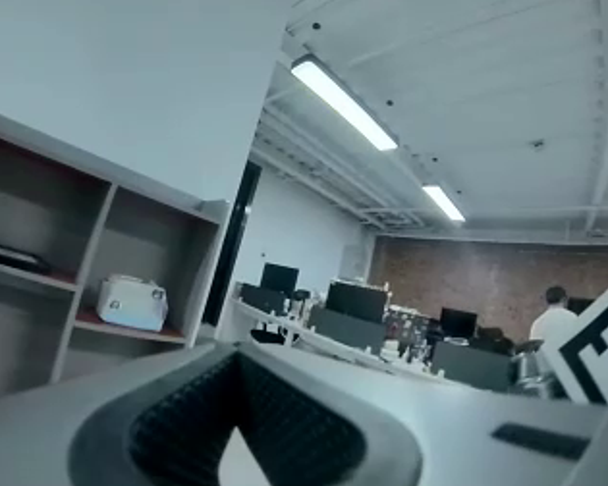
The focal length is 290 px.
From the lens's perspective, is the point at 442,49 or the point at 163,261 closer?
the point at 163,261

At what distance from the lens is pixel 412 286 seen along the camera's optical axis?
4.892 meters

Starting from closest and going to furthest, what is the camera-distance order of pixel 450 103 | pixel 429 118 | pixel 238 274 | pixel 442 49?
pixel 442 49
pixel 450 103
pixel 429 118
pixel 238 274

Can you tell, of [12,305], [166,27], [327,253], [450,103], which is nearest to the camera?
[12,305]

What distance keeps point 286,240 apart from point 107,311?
3.580 metres

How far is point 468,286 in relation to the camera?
4426 mm

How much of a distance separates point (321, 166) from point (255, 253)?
1443mm

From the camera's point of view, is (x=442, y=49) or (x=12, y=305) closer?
(x=12, y=305)

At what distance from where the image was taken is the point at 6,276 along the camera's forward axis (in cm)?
38.2

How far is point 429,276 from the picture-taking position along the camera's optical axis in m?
4.770

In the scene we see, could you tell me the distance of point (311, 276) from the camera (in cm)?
440.8

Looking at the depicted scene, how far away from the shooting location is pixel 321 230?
4.506 meters

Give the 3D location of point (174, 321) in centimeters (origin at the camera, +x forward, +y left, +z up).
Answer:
(62.6, 29.2, -19.0)

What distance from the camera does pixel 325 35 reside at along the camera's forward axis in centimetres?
173.9

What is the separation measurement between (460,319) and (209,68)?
4466 millimetres

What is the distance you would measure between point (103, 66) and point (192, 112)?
0.805 feet

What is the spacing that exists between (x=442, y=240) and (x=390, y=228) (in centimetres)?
90.5

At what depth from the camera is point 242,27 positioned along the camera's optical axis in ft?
2.412

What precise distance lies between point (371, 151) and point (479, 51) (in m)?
1.698

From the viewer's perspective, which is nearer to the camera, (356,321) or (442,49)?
(442,49)

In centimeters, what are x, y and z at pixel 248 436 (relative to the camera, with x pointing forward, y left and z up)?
(10.2, 1.8, -7.5)

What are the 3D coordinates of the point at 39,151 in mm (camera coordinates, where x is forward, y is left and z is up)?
(336, 428, 145)

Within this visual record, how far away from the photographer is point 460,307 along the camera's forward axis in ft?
14.480
